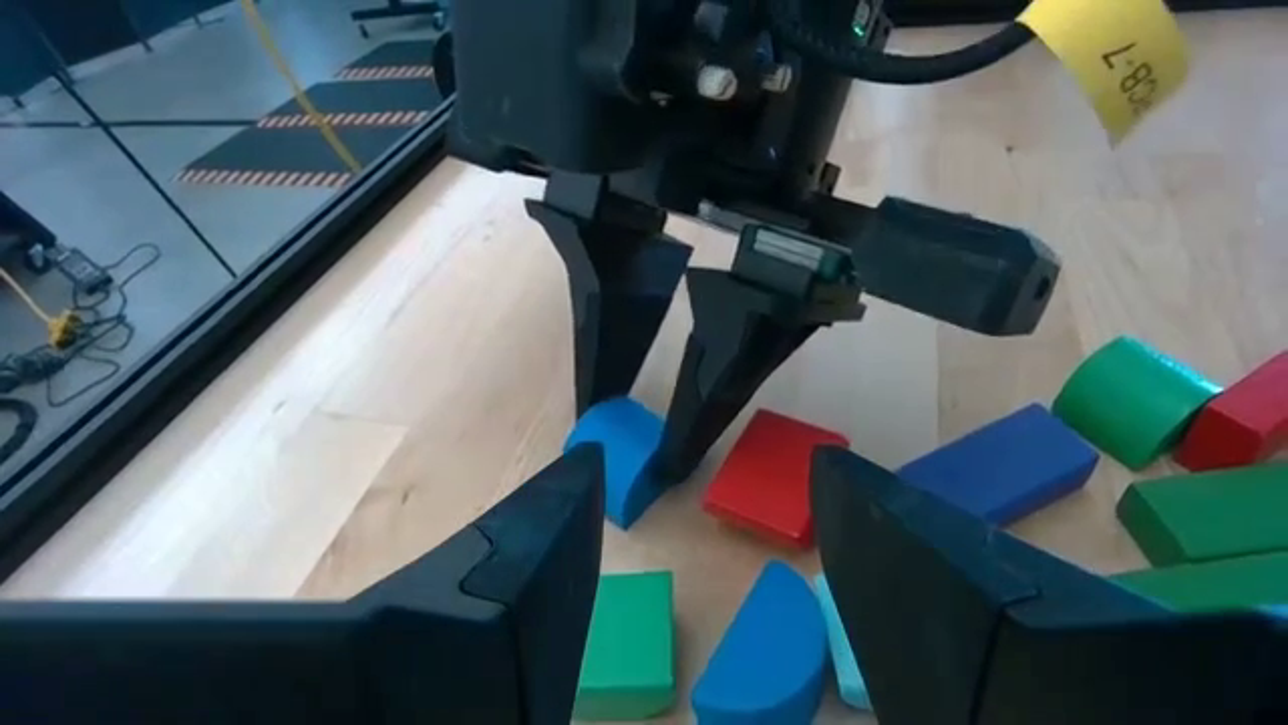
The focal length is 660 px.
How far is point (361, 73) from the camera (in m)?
3.395
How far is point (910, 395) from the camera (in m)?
0.225
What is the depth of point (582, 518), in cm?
8.4
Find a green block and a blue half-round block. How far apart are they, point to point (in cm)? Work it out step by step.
Green block: at (1130, 401), depth ≈ 19.1 cm
Blue half-round block: at (618, 423), depth ≈ 20.8 cm
Offset across the image ≈ 15.2 cm
Depth offset = 20.8 - 19.1 = 1.7 cm
Distance = √(offset across the image² + depth offset²) = √(15.2² + 1.7²) = 15.3 cm
